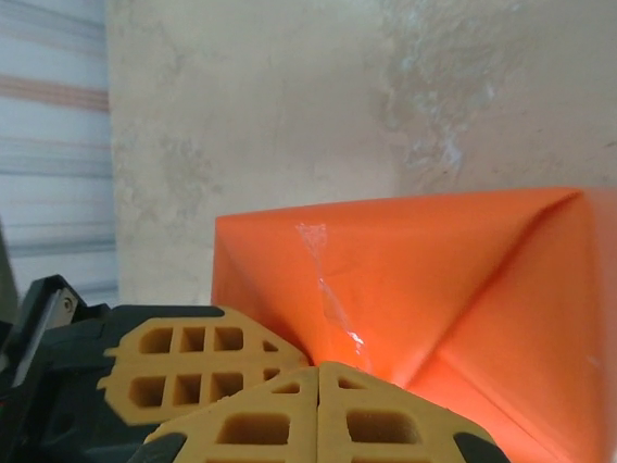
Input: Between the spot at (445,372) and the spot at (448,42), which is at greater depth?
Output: the spot at (448,42)
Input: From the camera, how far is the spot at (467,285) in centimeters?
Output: 11.0 centimetres
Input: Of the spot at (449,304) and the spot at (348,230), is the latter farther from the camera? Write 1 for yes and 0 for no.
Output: 1
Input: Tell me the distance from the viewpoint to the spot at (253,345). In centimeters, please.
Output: 15.0 centimetres
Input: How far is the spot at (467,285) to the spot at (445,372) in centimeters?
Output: 2.6 centimetres
